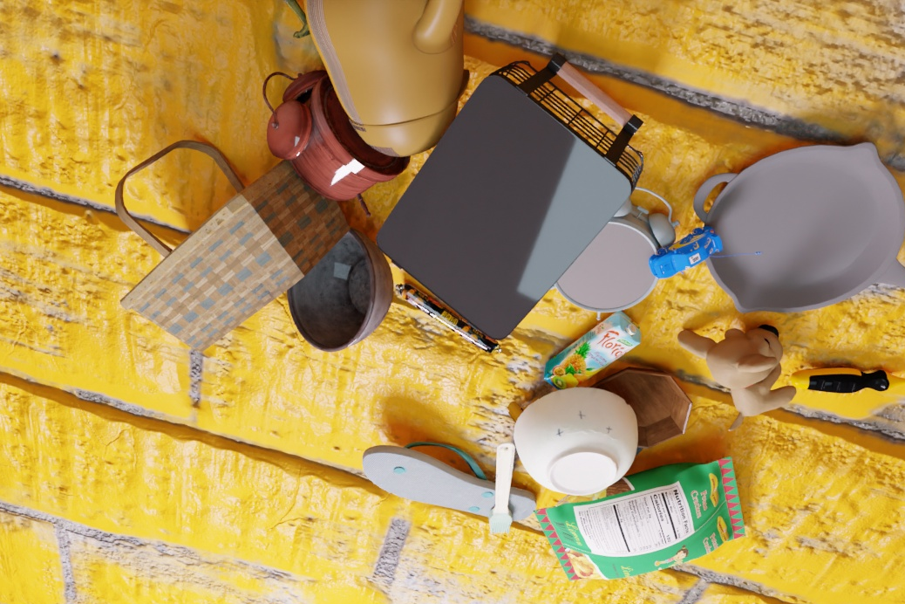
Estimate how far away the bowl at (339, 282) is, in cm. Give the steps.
Edges: (302, 336), (384, 255)
Real span parallel to the image plane ≈ 13.1 cm
Span in pixels = √((384 - 302)² + (336 - 255)²) = 115 px
Focal length ≈ 800 px
Distance from the camera = focal length · real span / span in pixels = 800 · 13.1 / 115 = 91.1 cm
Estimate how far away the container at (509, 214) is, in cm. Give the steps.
Edges: (608, 98), (444, 302)
Real span parallel to the image plane ≈ 25.5 cm
Span in pixels = √((608 - 444)² + (302 - 98)²) = 262 px
Distance from the camera = focal length · real span / span in pixels = 800 · 25.5 / 262 = 77.9 cm
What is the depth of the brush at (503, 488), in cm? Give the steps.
Edges: (504, 443), (500, 533)
Real span parallel to the image plane ≈ 12.3 cm
Span in pixels = √((504 - 500)² + (533 - 443)²) = 90 px
Distance from the camera = focal length · real span / span in pixels = 800 · 12.3 / 90 = 109.3 cm
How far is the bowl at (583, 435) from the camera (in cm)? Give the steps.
Edges: (513, 441), (637, 441)
Real span parallel to the image plane ≈ 15.1 cm
Span in pixels = 637 - 513 = 124 px
Distance from the camera = focal length · real span / span in pixels = 800 · 15.1 / 124 = 97.4 cm
